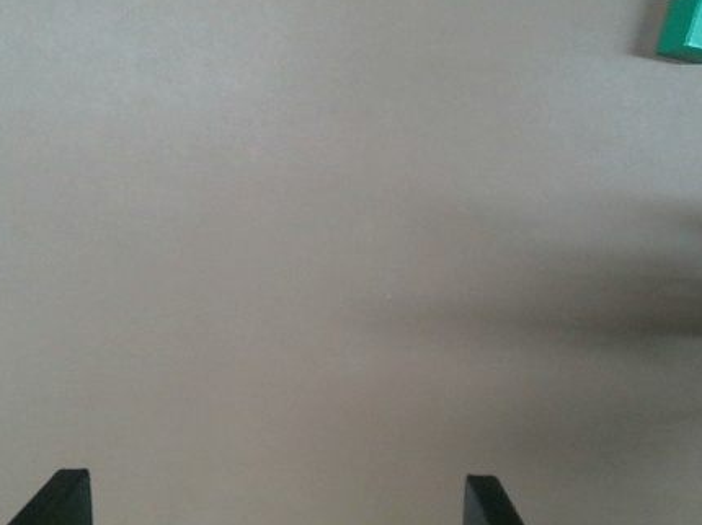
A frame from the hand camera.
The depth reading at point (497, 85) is 0.593 meters.
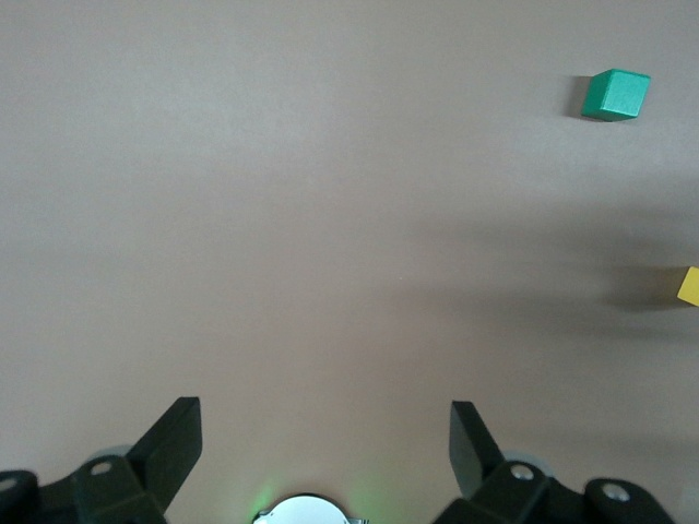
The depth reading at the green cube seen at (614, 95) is 0.517 meters.
